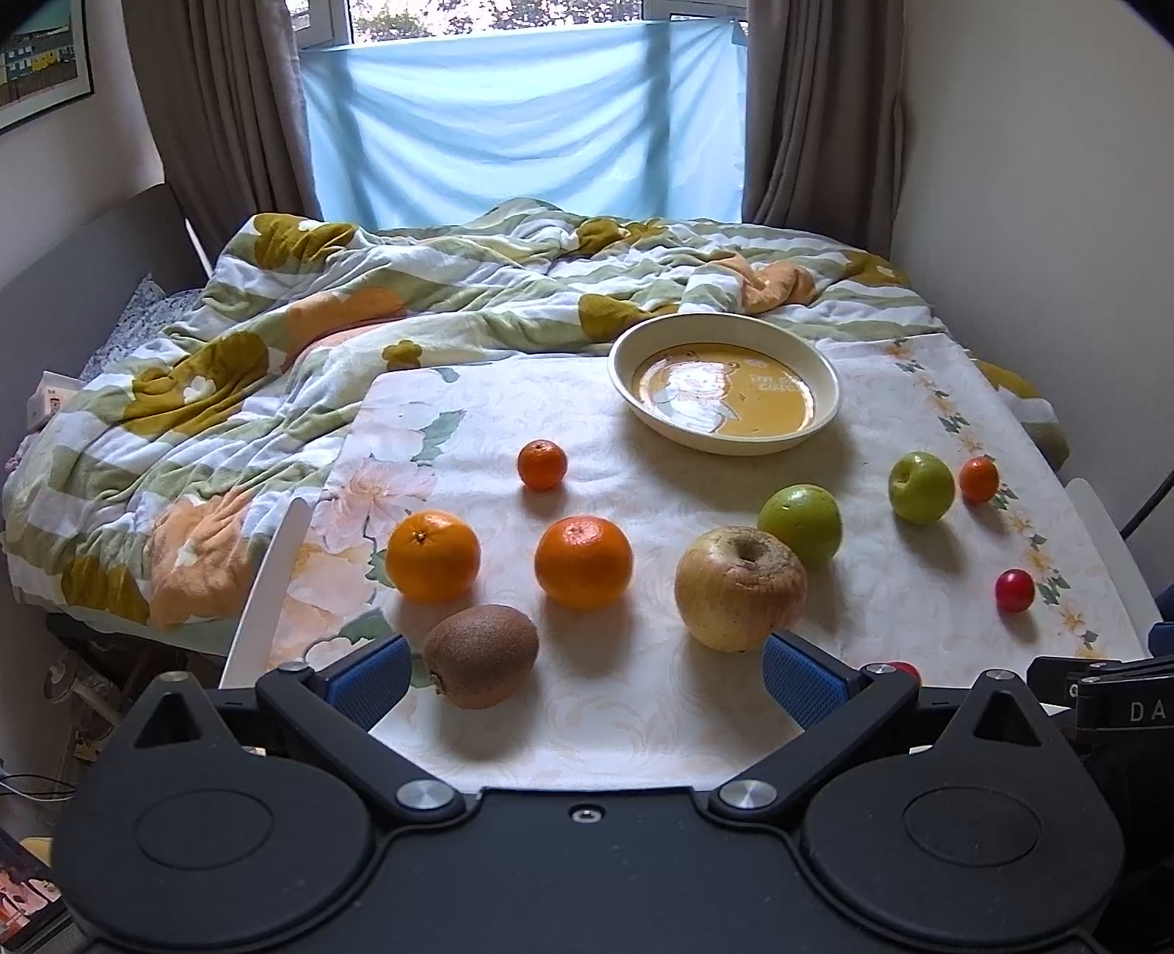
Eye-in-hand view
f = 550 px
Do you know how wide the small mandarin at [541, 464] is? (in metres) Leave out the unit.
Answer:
0.035
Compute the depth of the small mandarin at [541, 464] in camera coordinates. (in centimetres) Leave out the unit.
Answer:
37.9
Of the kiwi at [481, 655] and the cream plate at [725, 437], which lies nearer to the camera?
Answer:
kiwi
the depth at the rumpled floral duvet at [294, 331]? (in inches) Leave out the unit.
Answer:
34.4
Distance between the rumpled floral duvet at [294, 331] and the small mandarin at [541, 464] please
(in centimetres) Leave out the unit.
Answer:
77.5
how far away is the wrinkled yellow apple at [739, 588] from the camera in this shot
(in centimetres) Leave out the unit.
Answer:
26.0
